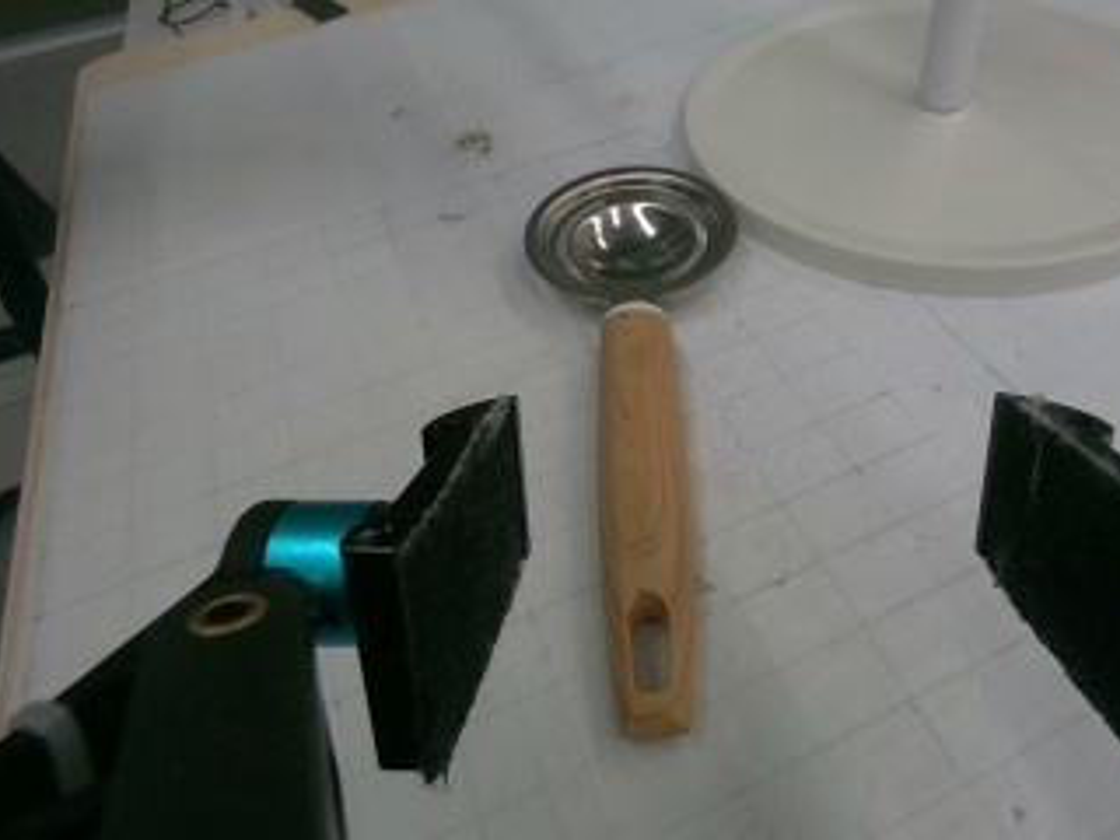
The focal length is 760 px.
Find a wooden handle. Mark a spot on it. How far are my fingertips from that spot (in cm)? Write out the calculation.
Where the fingertips would meet: at (736, 462), depth: about 11.2 cm
Wooden handle: at (642, 442), depth: about 19.6 cm
Ahead = object depth - fingertip depth = 19.6 - 11.2 = 8.4 cm
Right of the fingertips: about -1.7 cm
Down from the fingertips: about 0.0 cm
Distance = sqrt(ahead^2 + right^2 + down^2) = sqrt(8.4^2 + (-1.7)^2 + 0.0^2) = 8.6 cm
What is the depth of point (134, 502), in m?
0.221
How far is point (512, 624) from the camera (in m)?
0.187
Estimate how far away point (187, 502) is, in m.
0.219
